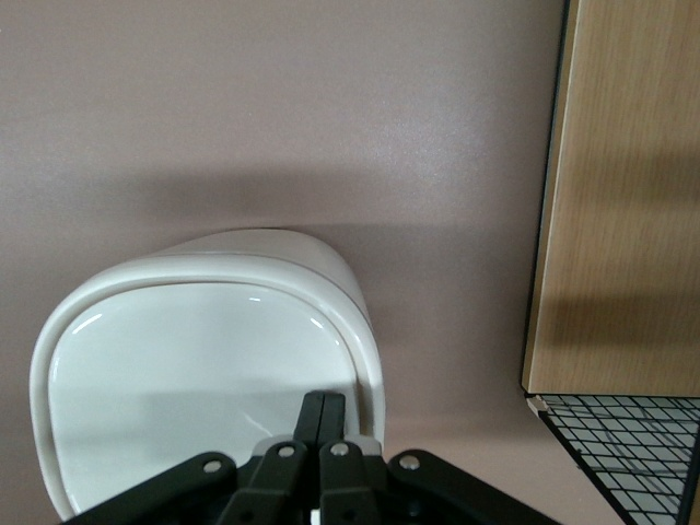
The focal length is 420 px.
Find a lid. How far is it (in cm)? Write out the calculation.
Pixel: (168, 372)
Opposite edges: (49, 416), (342, 332)
Size in pixels = √((342 - 49)² + (416 - 332)²) = 305 px
Real size ≈ 11.0 cm
Distance from the camera = focal length × real size / size in pixels = 420 × 11.0 / 305 = 15.1 cm
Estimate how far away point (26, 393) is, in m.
0.297
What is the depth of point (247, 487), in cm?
9.3
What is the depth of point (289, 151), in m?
0.266
